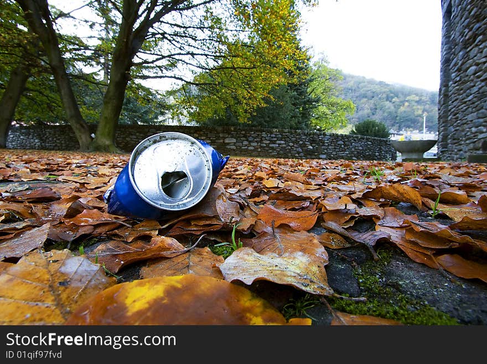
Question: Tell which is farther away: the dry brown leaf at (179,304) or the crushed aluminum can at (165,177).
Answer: The crushed aluminum can

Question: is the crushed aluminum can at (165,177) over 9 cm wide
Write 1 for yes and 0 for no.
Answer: 0

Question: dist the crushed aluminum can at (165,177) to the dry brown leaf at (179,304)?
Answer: About 11.3 cm

